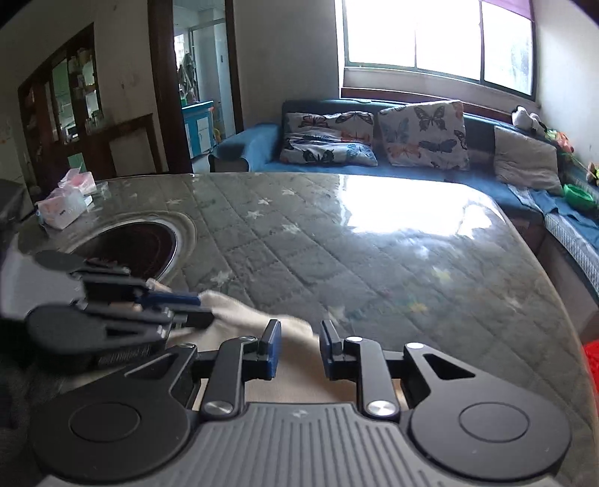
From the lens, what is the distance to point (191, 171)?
2.671 m

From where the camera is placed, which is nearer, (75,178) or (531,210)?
(75,178)

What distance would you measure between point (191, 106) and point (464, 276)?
3.309 meters

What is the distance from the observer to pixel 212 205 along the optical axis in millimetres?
439

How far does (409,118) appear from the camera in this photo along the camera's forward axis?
1.533 m

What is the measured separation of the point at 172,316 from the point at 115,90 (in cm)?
309.4

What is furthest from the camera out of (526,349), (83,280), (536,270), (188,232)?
(188,232)

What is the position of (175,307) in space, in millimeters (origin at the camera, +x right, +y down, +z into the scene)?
(-92, 34, 194)

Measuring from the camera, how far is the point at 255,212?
0.408 m

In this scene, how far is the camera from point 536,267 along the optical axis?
267mm

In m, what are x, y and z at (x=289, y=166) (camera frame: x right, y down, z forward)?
(-0.054, -0.555, 1.543)

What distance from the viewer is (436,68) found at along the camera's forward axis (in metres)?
1.931

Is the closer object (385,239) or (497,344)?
(497,344)

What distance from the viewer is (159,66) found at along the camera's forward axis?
5.947ft

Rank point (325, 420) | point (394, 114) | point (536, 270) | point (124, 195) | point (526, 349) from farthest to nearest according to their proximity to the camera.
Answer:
point (394, 114), point (124, 195), point (536, 270), point (526, 349), point (325, 420)

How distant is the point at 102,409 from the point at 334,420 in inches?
2.14

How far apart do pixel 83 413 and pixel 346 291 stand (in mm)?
239

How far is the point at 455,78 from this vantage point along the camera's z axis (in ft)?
6.195

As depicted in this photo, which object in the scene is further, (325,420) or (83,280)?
(83,280)

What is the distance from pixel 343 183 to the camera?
0.479 metres

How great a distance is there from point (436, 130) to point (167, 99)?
2276mm

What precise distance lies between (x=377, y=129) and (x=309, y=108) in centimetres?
49.6

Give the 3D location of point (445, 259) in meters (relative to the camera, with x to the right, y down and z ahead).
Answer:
(0.170, -0.004, 0.292)
